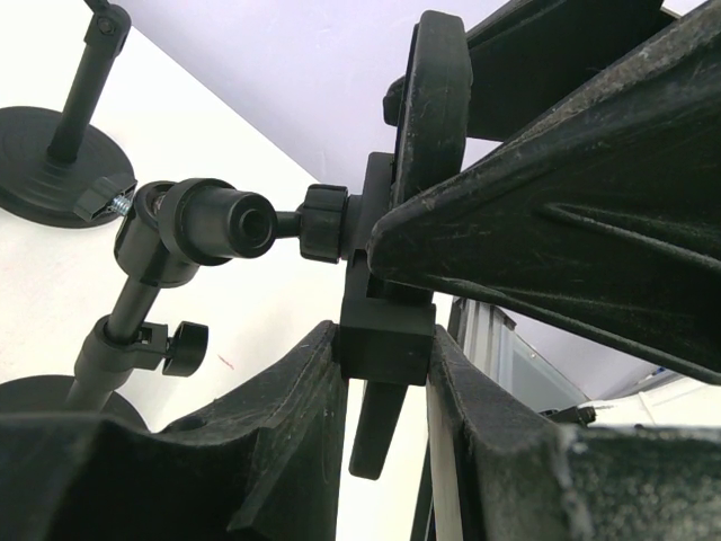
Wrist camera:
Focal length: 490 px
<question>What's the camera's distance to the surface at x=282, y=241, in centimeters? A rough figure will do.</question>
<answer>53 cm.</answer>
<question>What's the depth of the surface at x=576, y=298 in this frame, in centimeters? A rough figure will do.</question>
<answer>I'd say 10 cm.</answer>
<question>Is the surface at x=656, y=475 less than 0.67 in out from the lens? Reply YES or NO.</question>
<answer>NO</answer>
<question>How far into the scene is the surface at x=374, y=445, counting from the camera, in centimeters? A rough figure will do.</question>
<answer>Maybe 16 cm.</answer>
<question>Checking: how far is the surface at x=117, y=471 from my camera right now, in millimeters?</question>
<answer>Depth: 40 mm.</answer>
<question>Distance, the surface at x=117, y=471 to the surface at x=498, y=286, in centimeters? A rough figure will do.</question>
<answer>8 cm</answer>
